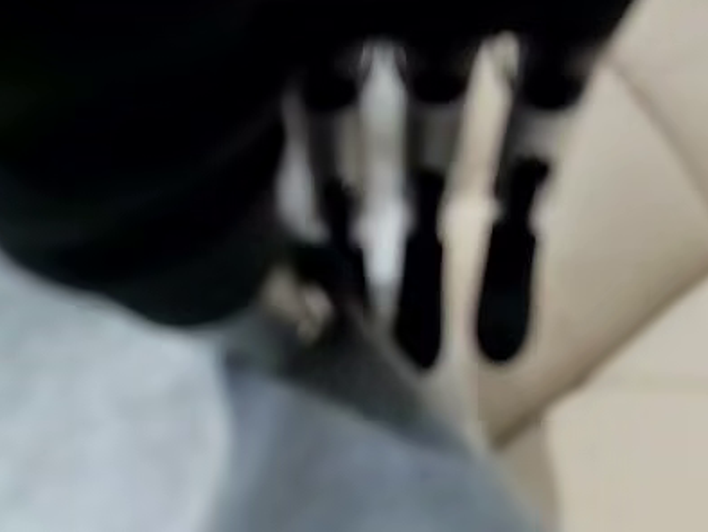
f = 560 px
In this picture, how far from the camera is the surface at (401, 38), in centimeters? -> 7.8
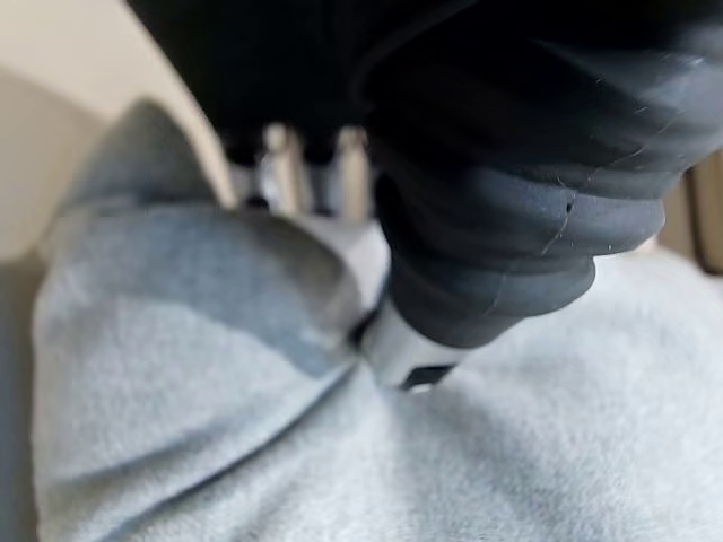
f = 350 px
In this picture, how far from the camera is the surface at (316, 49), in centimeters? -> 8.0
